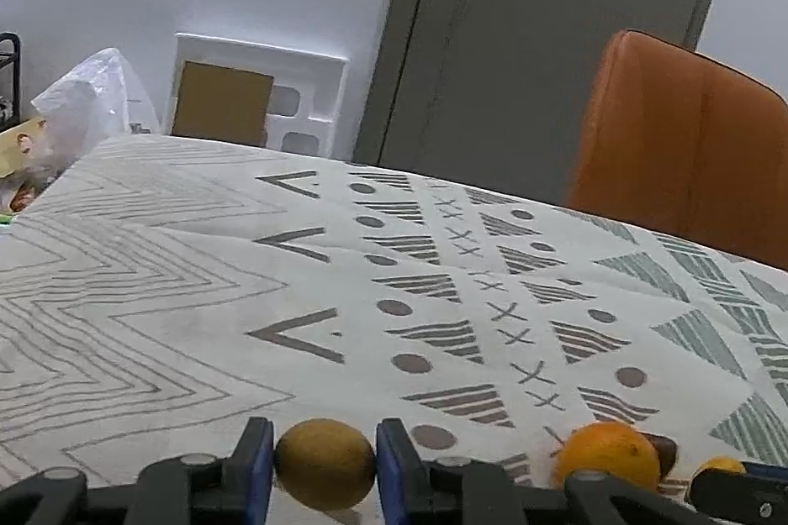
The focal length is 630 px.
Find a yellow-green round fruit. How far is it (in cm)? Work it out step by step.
Location: (323, 458)
Opposite edges: (325, 418), (325, 511)
Size in pixels = 511 − 418 = 93 px
True size ≈ 2.1 cm
Distance from the camera = focal length × true size ÷ size in pixels = 630 × 2.1 ÷ 93 = 14.2 cm
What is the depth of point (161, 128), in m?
1.617
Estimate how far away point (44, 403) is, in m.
0.220
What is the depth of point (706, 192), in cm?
75.8
